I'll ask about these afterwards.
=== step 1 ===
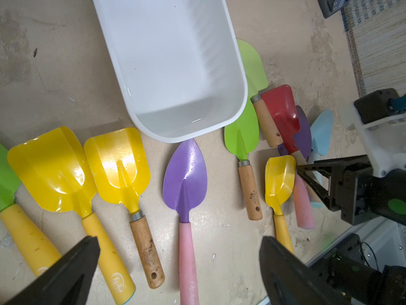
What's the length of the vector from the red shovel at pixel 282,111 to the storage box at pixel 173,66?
The distance from the red shovel at pixel 282,111 to the storage box at pixel 173,66 is 219mm.
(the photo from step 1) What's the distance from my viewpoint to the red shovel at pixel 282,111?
From the lens, the red shovel at pixel 282,111 is about 345mm away.
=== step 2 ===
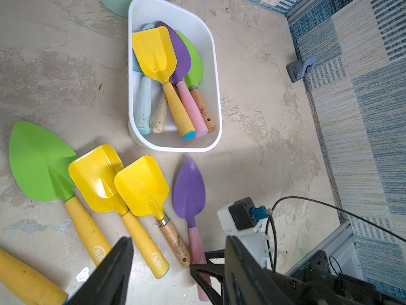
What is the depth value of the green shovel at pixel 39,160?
The distance between the camera and the green shovel at pixel 39,160 comes out to 188mm.
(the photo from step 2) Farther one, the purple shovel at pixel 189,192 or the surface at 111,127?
Of the purple shovel at pixel 189,192 and the surface at 111,127, the one sitting further away is the purple shovel at pixel 189,192.
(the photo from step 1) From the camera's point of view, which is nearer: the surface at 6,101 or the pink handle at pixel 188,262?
Comparing the surface at 6,101 with the pink handle at pixel 188,262, the nearer to the camera is the surface at 6,101.
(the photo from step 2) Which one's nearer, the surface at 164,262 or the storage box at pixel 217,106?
Out of the surface at 164,262 and the storage box at pixel 217,106, closest to the camera is the surface at 164,262.
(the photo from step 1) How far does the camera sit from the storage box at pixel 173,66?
The storage box at pixel 173,66 sits 252mm from the camera.
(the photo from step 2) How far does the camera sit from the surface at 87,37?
The estimated depth of the surface at 87,37 from the camera is 249mm.
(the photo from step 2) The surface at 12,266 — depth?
The surface at 12,266 appears at a camera distance of 164mm.
